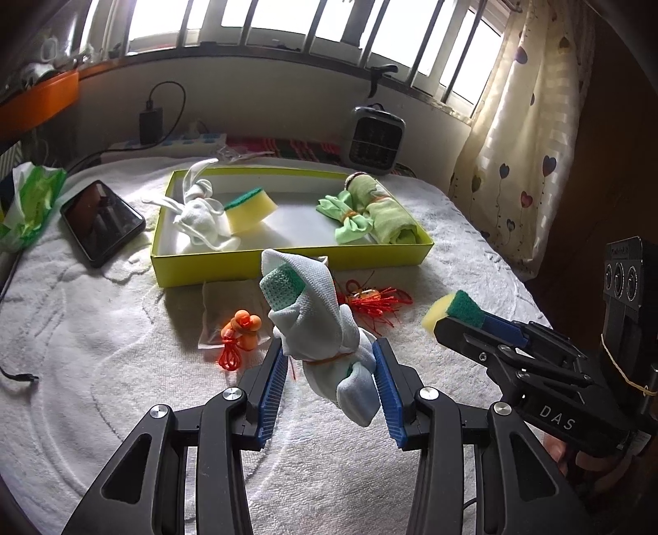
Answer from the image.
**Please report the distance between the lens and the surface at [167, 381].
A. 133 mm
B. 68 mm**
A

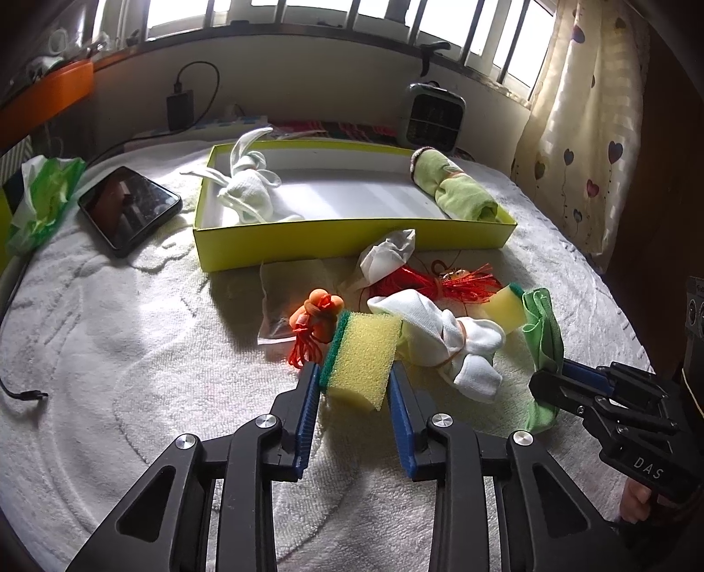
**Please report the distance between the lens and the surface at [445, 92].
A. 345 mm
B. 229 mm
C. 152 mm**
A

